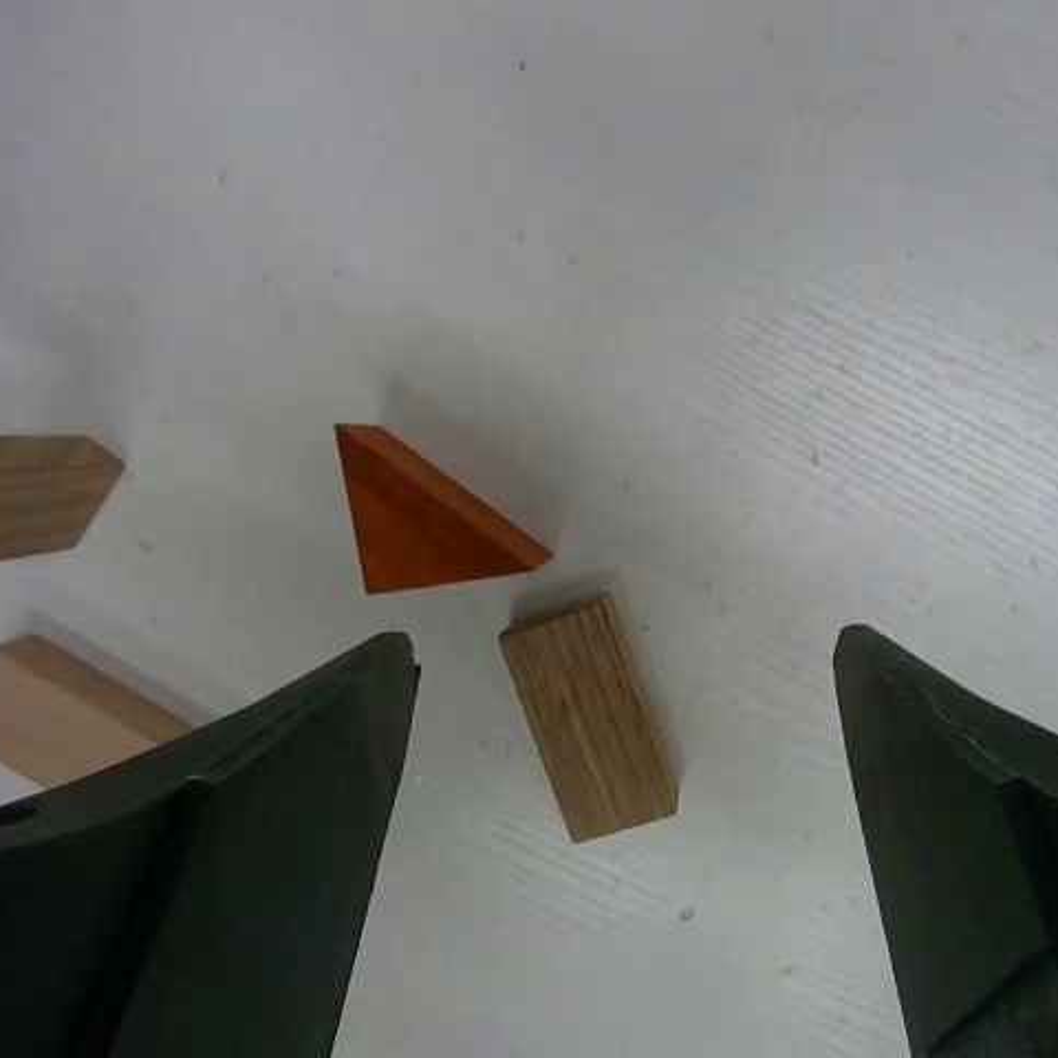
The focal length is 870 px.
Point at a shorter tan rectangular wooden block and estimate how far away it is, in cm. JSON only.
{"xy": [569, 660], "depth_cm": 22.1}
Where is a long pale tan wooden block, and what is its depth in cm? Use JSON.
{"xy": [20, 494], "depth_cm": 20.6}
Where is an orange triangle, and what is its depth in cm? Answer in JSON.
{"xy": [426, 534], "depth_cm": 20.5}
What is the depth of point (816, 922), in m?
0.239
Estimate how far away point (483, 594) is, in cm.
23.5
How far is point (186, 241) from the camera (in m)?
0.230
